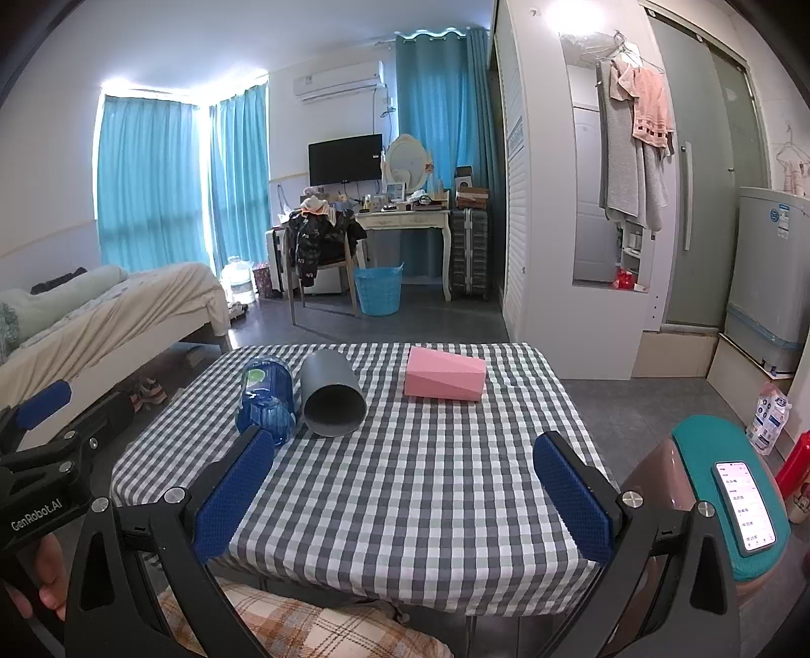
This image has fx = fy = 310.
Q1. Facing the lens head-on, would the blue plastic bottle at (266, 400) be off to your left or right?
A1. right

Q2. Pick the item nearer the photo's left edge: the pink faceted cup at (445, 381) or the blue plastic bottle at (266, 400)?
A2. the blue plastic bottle

